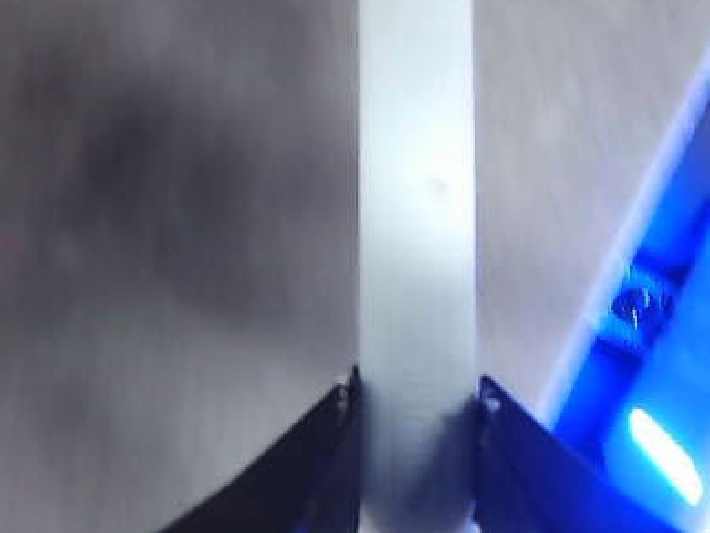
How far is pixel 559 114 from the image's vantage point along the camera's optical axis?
221 mm

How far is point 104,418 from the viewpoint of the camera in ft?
0.747

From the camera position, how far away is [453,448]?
0.118 m

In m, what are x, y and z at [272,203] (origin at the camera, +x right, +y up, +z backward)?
(-0.022, 0.017, -0.225)

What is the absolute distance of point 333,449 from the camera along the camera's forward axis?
10.6cm

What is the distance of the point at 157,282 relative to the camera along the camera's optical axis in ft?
0.745

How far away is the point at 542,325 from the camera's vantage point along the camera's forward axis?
22.0 centimetres

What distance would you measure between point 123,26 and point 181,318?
0.081 meters

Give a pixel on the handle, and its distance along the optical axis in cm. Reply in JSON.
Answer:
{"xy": [413, 128], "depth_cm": 11.6}

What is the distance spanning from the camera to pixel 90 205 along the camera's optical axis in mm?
228

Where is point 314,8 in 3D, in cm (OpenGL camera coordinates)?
(-1.1, 7.0, -22.5)

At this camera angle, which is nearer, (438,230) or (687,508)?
(438,230)

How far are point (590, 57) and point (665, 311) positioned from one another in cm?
65.2

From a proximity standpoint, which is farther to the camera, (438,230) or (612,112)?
(612,112)

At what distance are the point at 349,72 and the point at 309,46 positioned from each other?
0.013 meters

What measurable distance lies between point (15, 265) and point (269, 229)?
6.8 centimetres

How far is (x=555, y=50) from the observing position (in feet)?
0.726
